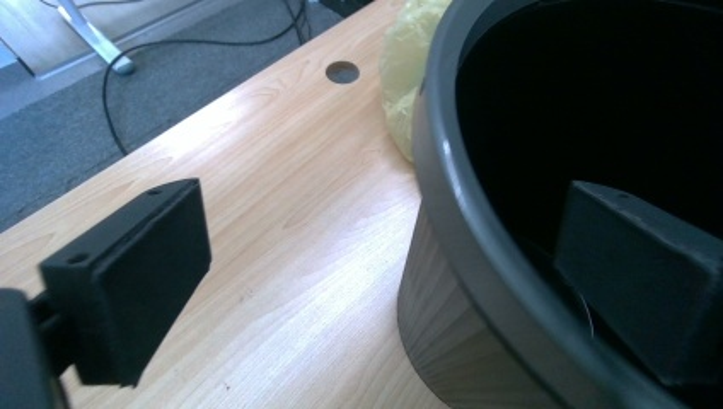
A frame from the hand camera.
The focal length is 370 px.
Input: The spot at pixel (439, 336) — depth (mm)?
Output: 223 mm
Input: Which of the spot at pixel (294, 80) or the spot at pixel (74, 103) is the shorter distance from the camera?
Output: The spot at pixel (294, 80)
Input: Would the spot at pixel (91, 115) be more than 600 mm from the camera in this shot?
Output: Yes
